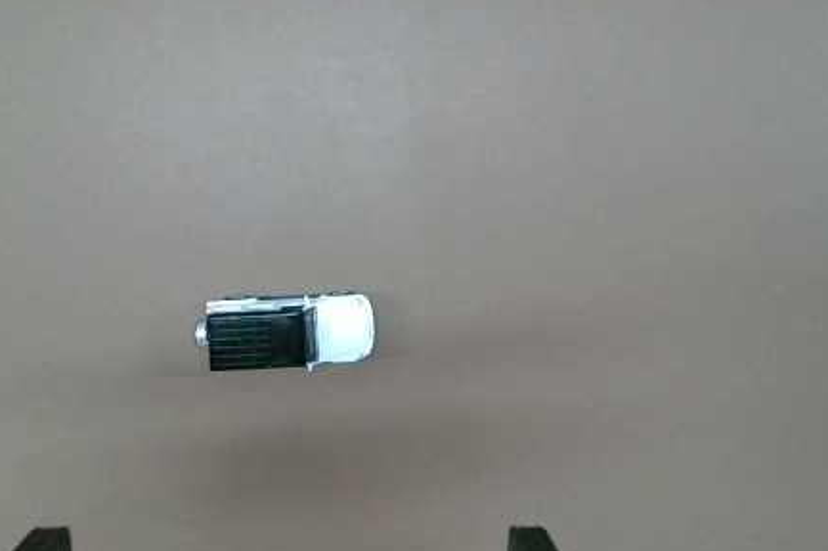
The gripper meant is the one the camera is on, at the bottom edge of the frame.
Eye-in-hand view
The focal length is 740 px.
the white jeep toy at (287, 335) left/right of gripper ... left
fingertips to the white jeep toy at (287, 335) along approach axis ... 37.0cm
